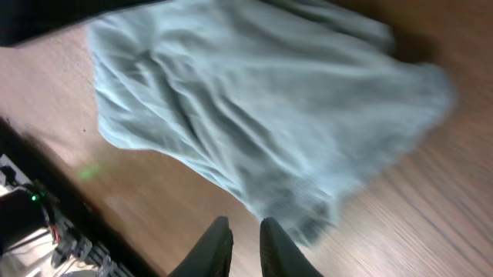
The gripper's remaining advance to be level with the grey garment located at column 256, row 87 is 4.3 in.
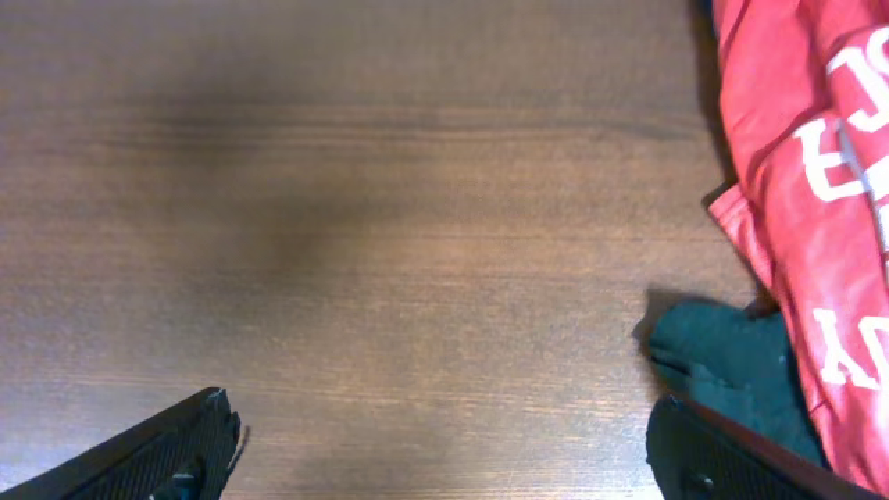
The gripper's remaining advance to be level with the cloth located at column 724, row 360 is 5.5 in.
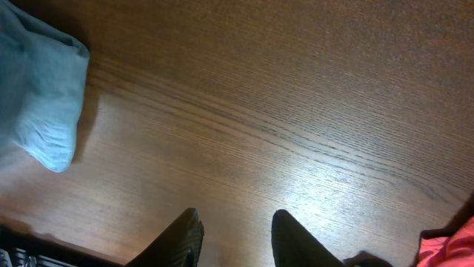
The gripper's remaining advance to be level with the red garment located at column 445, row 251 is 4.8 in.
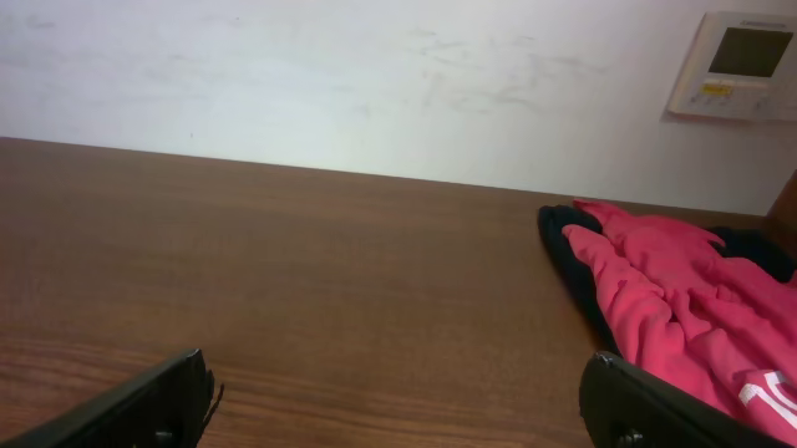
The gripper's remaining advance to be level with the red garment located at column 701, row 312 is 8.3 in.
